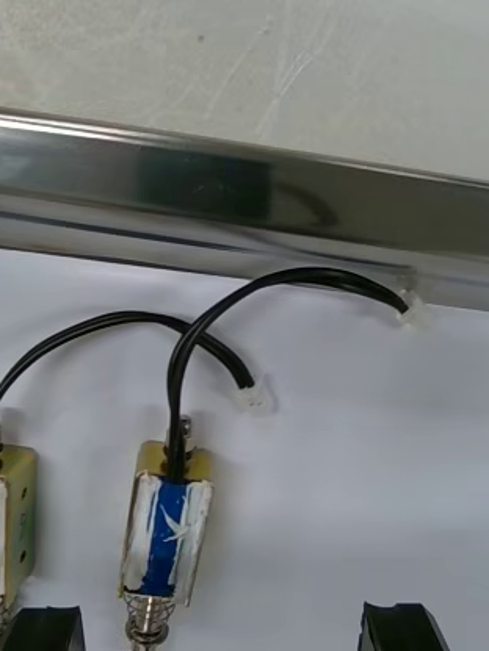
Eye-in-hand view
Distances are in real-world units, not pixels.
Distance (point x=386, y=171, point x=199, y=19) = 4.9 centimeters
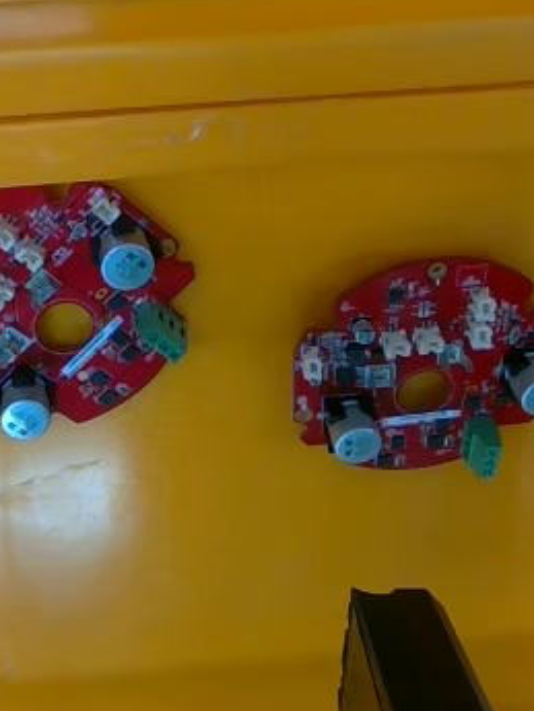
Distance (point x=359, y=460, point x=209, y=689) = 14.1 centimeters
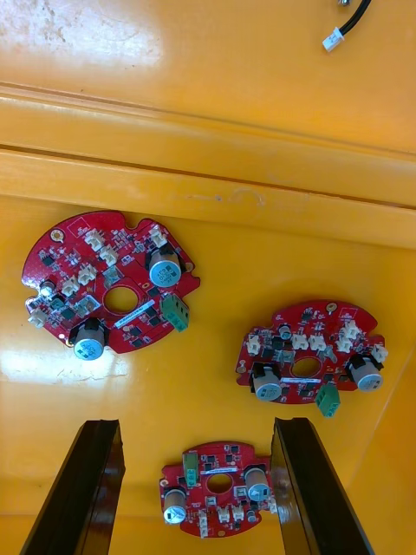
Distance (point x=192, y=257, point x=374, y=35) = 14.0 centimeters
